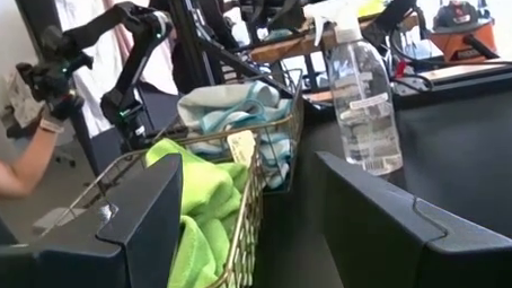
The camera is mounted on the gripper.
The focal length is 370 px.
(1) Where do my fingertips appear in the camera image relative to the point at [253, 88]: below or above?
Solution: In the camera image, the fingertips are below the point at [253, 88].
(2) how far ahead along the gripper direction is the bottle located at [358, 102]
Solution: About 0.375 m along the axis.
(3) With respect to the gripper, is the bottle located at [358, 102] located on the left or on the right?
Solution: My answer: right.
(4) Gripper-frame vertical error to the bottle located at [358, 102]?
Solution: You'd move 0.111 m down.
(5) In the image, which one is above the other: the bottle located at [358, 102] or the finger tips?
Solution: In the image, the bottle located at [358, 102] is above the finger tips.
